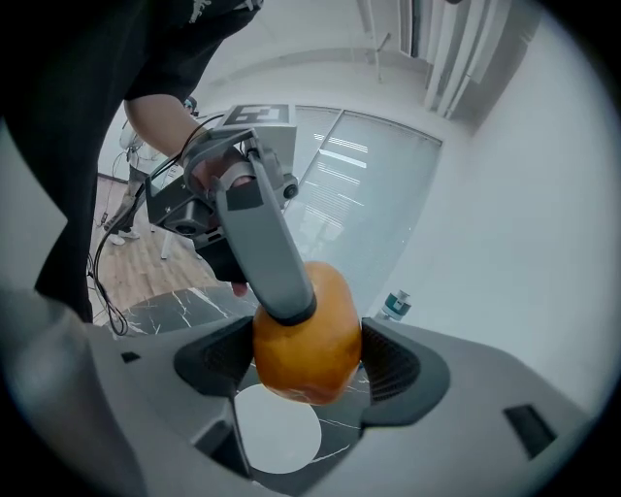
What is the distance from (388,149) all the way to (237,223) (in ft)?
5.217

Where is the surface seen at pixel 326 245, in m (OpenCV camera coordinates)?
(0.134, -0.016, 1.252)

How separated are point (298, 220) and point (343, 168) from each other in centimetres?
65.4

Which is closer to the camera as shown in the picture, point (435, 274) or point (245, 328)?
point (245, 328)

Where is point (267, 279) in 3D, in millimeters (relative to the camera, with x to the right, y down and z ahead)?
(-20, 14, 63)

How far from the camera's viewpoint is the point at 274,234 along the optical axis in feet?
0.215

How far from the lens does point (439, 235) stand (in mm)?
946

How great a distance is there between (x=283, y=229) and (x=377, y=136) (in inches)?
66.46

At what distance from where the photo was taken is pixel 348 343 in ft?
0.264

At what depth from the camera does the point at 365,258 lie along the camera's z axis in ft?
3.757

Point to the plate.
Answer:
(277, 438)

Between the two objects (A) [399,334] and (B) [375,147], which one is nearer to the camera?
(A) [399,334]

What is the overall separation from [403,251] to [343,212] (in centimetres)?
59.3

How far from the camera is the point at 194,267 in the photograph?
1.598 meters

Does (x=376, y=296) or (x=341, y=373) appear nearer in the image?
(x=341, y=373)

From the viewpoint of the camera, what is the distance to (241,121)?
8.4cm

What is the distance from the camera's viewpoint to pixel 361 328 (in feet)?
0.315

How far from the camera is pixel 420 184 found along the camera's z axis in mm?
1026
